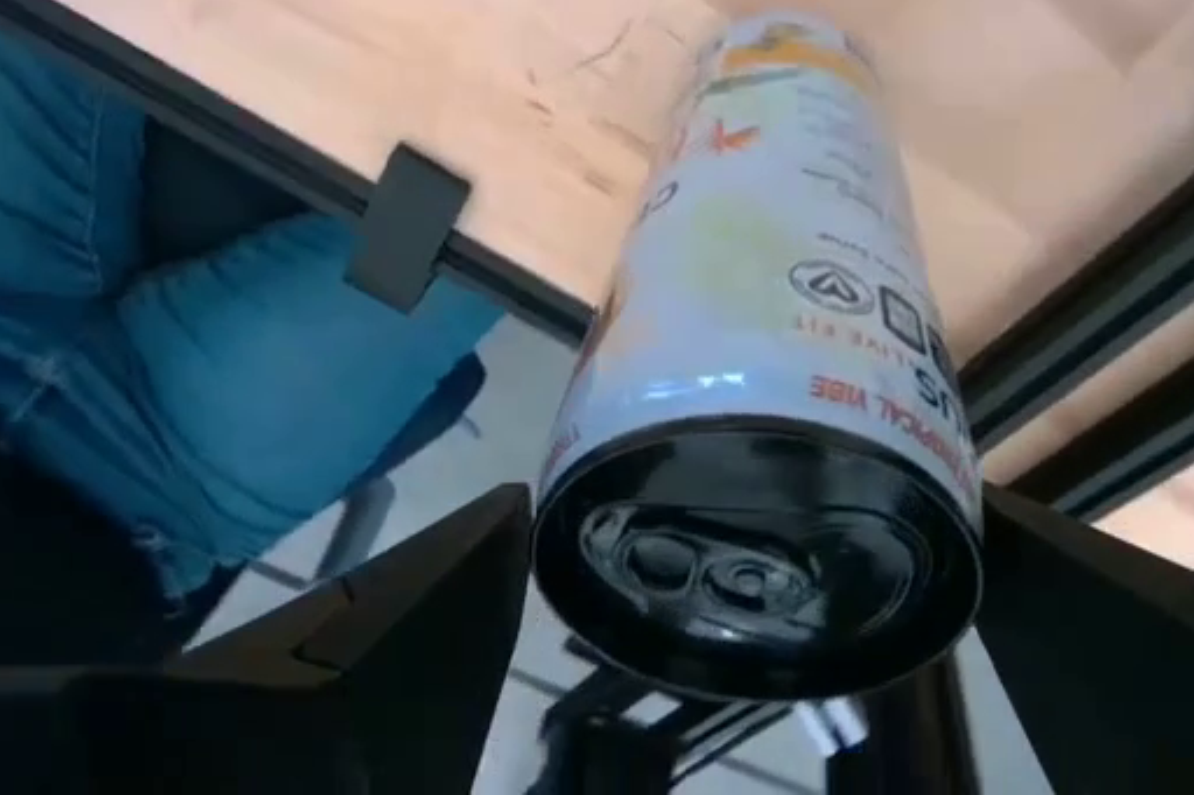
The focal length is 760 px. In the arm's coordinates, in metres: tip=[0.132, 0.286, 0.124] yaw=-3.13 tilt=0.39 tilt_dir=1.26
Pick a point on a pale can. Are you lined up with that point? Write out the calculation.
Pale can: pixel (761, 423)
Going straight down, the gripper lands at: (750, 508)
Gap right in the picture ≈ -0.001 m
Gap up in the picture ≈ 0.026 m
Picture right, in the arm's axes = (cos(yaw), sin(yaw)) = (cos(-3.13), sin(-3.13)) = (-1.000, -0.012)
Picture up, in the arm's axes = (-sin(yaw), cos(yaw)) = (0.012, -1.000)
Move = gap right × picture right + gap up × picture up = -0.001 × (-1.000, -0.012) + 0.026 × (0.012, -1.000) = (0.001, -0.026) m
Goal = tip + move = (0.132, 0.286) + (0.001, -0.026) = (0.133, 0.260) m
Length of the move = √(0.001² + (-0.026)²) = 0.026 m
Lined up (within 0.02 m)? 0.026 ≥ 0.02, so no
